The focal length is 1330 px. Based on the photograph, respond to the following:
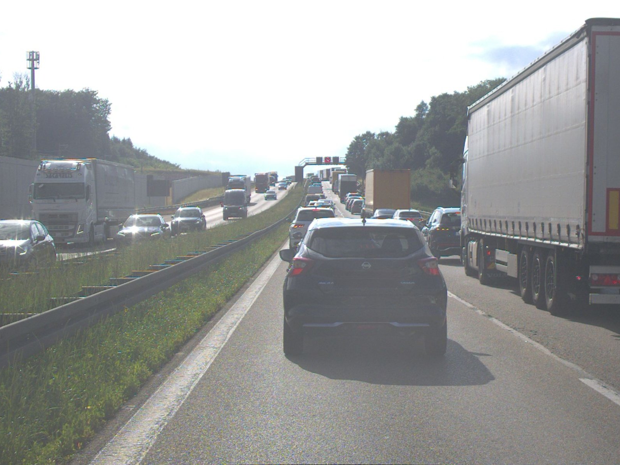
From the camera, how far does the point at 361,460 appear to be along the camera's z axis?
8253mm

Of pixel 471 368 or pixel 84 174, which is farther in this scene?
pixel 84 174

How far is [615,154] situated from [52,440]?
10.2 meters

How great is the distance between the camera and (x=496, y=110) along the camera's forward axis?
91.6 ft

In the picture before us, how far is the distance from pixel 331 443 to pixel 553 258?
42.0 feet

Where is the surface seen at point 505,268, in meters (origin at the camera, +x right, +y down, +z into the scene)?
(4.07, 0.75, 27.65)

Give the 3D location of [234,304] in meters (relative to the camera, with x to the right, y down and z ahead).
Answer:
(-1.21, 1.14, 21.32)

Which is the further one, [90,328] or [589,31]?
[589,31]

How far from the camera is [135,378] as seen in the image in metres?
11.6

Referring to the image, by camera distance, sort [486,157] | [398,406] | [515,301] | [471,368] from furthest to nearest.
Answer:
[486,157]
[515,301]
[471,368]
[398,406]

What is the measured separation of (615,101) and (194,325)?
6.07 m

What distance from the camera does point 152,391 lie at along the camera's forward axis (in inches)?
454

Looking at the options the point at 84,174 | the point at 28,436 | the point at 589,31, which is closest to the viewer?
the point at 28,436

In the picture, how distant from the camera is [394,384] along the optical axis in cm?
1197

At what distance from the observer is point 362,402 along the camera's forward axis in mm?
10733

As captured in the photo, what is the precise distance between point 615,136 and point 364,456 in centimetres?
964

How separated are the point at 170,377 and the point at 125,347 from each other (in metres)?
0.67

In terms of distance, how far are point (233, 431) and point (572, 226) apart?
10.3 m

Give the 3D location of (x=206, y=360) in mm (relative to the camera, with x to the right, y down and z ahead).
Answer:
(-1072, 1319, 13824)

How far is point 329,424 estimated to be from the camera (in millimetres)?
9562

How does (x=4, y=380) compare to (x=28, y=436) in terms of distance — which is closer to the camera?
(x=28, y=436)

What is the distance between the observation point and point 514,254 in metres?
25.5

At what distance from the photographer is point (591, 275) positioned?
19.3 meters
